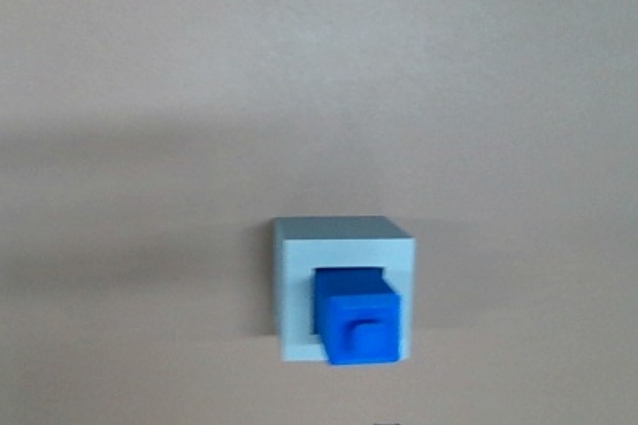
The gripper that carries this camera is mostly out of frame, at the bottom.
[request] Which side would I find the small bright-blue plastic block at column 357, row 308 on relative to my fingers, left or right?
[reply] right
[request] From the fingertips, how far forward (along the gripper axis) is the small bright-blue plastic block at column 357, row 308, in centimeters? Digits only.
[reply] 21.8
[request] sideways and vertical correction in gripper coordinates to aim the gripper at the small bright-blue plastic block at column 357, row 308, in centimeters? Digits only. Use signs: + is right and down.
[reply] 8.4, 3.3
